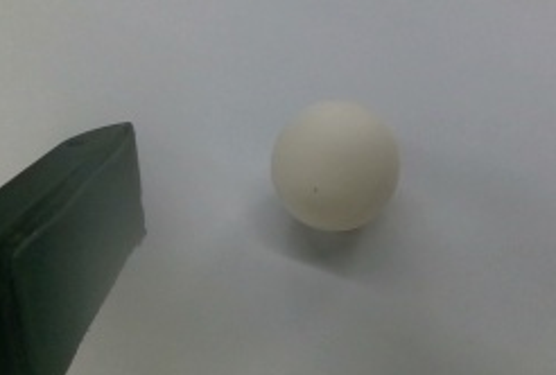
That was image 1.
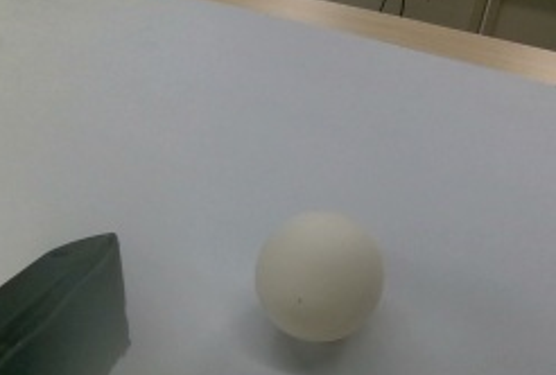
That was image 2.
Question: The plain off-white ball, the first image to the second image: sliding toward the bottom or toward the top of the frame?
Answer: toward the bottom

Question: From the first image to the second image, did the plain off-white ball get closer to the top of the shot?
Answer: no

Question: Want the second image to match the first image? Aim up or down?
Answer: down

